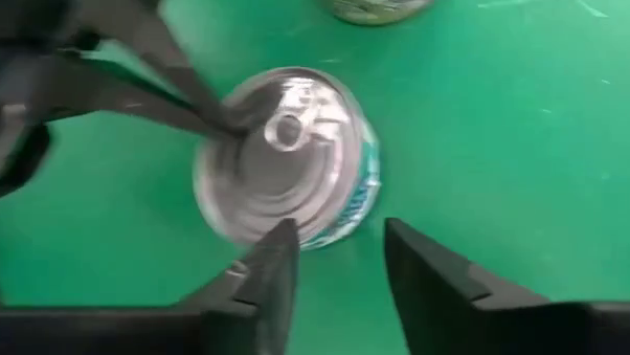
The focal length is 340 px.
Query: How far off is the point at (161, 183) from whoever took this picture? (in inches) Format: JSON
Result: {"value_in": 8.5}
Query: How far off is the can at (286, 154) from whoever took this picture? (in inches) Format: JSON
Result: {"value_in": 6.2}
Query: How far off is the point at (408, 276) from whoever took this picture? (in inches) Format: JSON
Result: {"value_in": 3.4}
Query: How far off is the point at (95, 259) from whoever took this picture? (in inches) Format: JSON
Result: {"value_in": 8.7}
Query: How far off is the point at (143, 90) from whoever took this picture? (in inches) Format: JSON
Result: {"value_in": 5.8}
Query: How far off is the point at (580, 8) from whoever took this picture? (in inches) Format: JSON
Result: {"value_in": 6.4}
